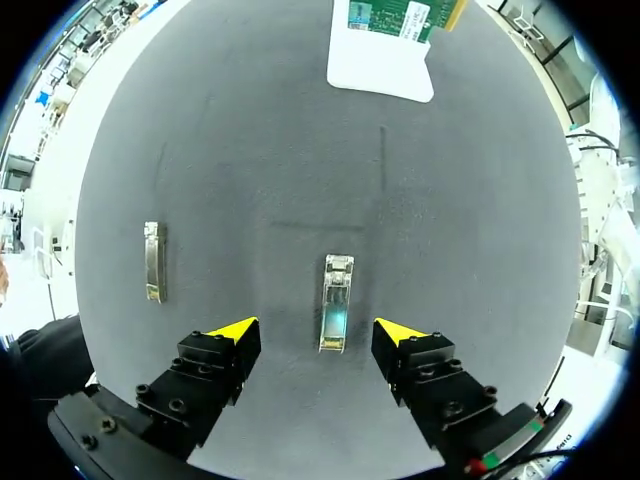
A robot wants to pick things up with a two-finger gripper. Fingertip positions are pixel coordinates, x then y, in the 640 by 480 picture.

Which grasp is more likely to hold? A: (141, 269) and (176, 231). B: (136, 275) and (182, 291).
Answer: B

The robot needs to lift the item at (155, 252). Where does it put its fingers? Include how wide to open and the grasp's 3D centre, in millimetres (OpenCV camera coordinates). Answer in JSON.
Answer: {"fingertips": [[136, 251], [181, 254]], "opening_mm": 54, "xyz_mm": [-120, 7, 118]}

